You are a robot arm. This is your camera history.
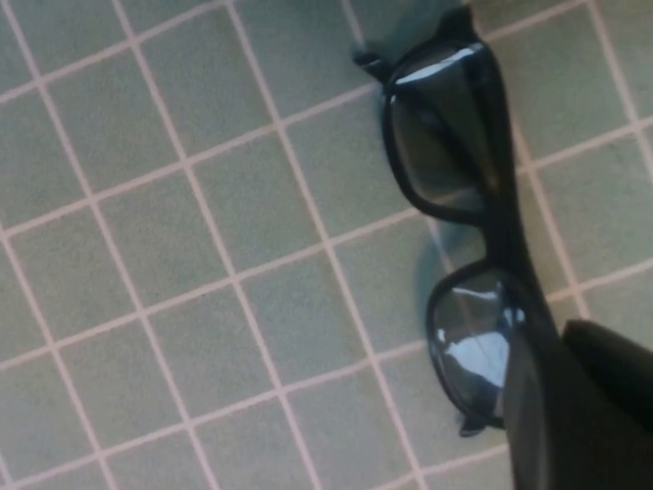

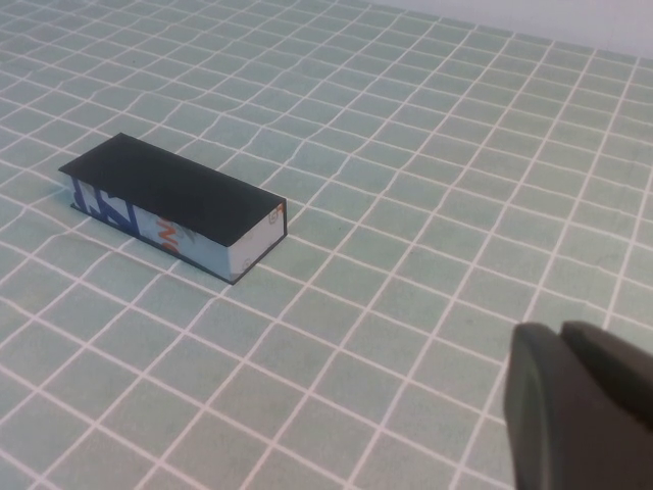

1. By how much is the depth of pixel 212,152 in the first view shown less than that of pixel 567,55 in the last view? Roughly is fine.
51 cm
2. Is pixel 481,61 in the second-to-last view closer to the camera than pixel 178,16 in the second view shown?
yes
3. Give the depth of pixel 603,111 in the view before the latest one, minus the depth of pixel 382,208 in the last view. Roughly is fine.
-30 cm
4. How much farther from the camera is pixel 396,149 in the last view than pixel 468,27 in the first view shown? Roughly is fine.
37 cm
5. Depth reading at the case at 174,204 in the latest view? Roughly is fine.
47 cm
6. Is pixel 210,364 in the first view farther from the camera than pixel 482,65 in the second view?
no
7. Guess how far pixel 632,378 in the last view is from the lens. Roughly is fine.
9 cm
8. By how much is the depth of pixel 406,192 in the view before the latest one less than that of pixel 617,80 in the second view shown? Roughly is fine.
46 cm
